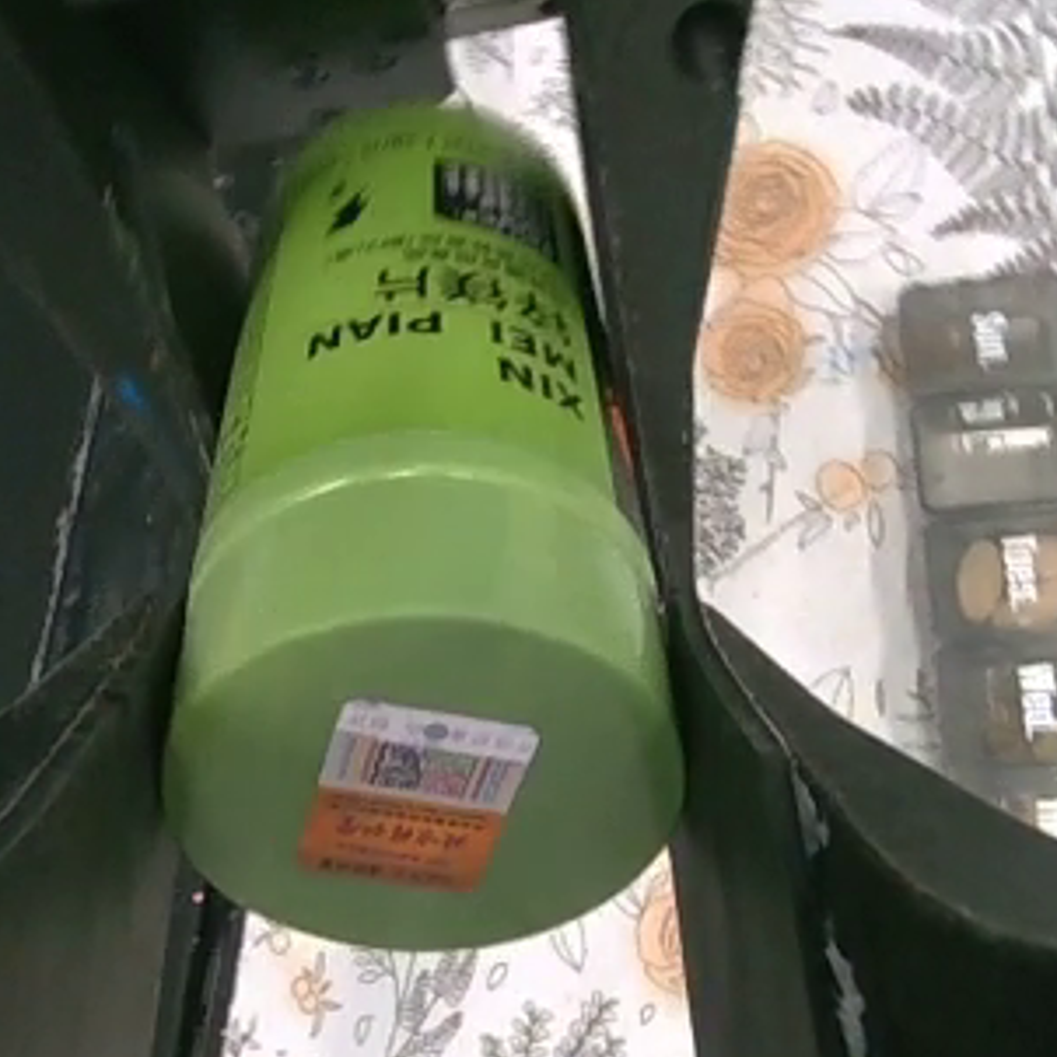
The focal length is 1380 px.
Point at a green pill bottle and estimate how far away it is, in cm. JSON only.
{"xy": [425, 757], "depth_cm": 12.3}
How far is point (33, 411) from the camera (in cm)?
41.9
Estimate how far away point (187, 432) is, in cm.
17.0
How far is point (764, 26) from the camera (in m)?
0.39
